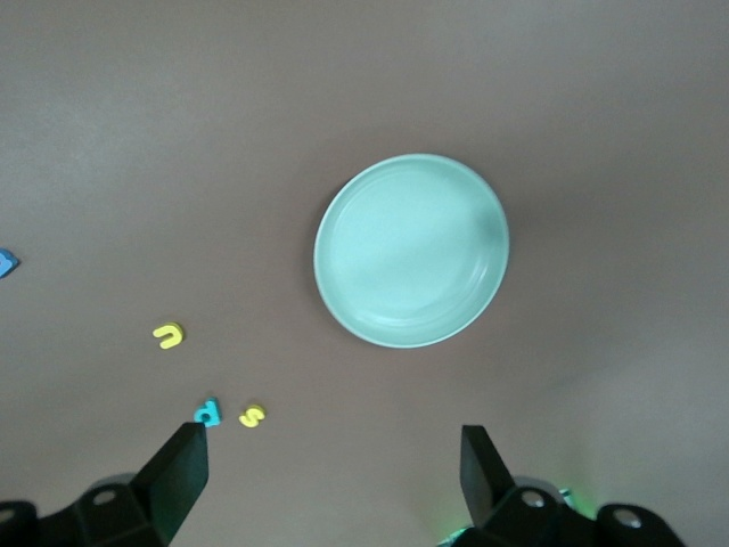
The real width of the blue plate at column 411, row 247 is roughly 19.6 centimetres.
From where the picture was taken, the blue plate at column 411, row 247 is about 46.0 centimetres away.
